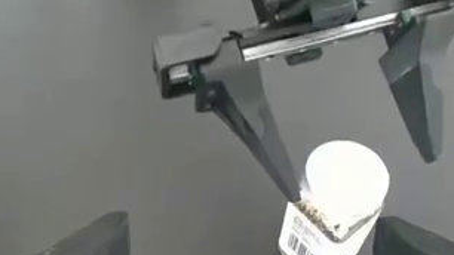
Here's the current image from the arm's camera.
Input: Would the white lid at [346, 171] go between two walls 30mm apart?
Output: No
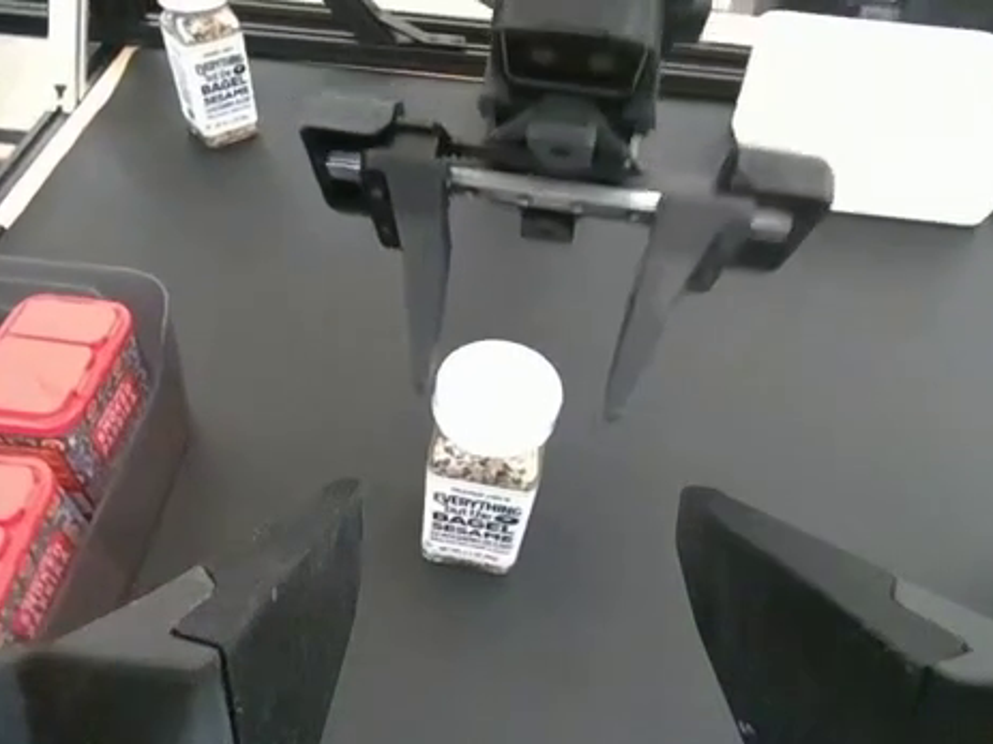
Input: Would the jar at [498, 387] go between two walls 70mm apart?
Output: Yes
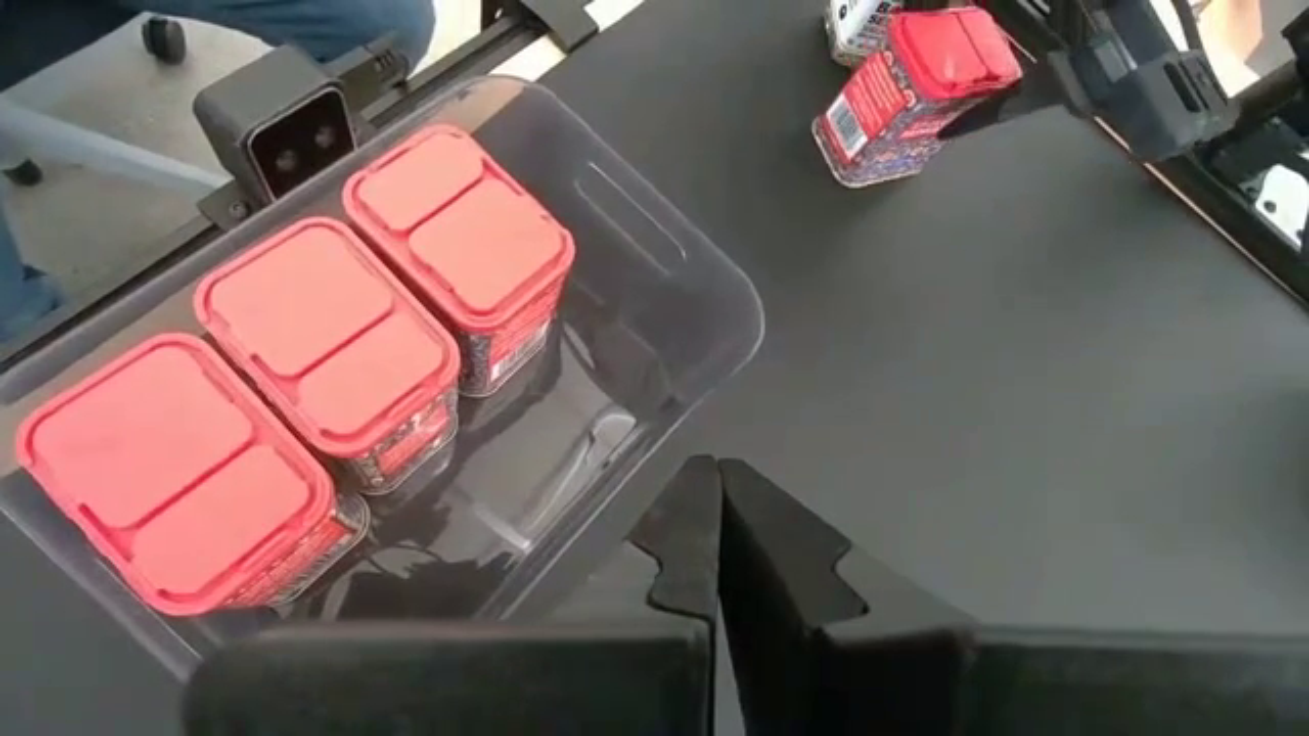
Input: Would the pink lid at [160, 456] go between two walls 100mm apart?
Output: Yes
